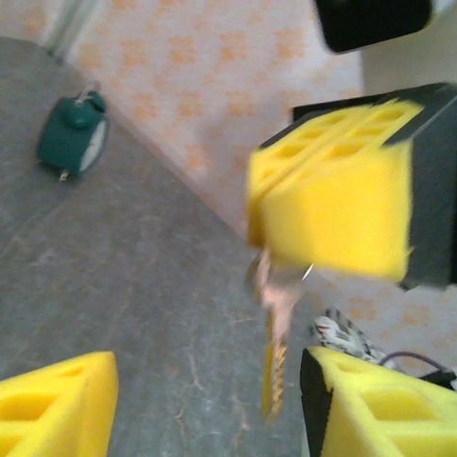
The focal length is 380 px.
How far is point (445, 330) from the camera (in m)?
0.666
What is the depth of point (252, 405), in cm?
39.8
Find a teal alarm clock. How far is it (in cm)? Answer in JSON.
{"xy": [75, 130], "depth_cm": 41.5}
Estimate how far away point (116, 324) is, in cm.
35.5
